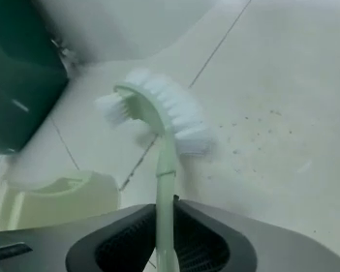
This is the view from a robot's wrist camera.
What is the distance between the camera and the spot at [123, 54] in centimetres? Just the number.

37.3

How far is the spot at [270, 166] to the spot at [259, 130] in centimetres? Just the number.

4.3

Find the distance between the spot at [131, 56] and the camera. [centimetres] Just the number.

36.1

Which is closer: the spot at [48, 129], the spot at [259, 130]?

spot at [259, 130]

Could you check which is nearer to the camera, the spot at [253, 75] or the spot at [290, 127]?

spot at [290, 127]

how far away is the spot at [131, 56] from the spot at [253, 75]
[centimetres] Just the number.

31.5

